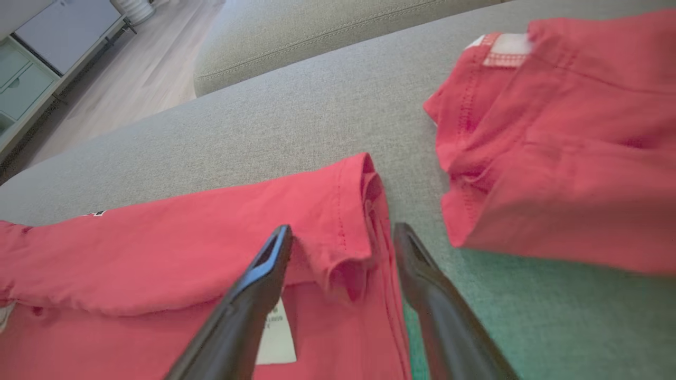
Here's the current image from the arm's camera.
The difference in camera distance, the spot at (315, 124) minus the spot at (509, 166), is 127 millimetres.
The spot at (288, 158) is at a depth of 195 millimetres.
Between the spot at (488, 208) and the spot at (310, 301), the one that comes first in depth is the spot at (488, 208).
